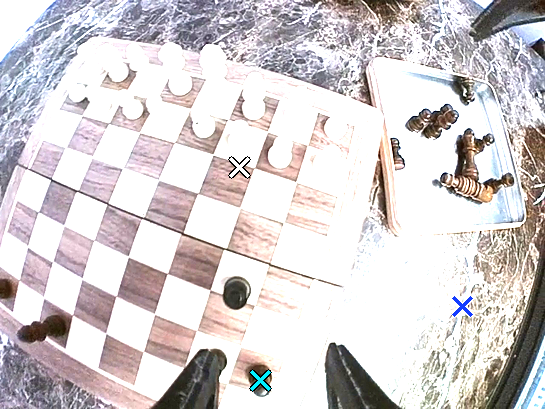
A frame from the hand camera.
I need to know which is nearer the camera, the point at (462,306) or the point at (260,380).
point at (260,380)
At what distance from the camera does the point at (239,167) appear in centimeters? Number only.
20.1
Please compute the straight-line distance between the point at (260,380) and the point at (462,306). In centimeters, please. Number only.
19.3
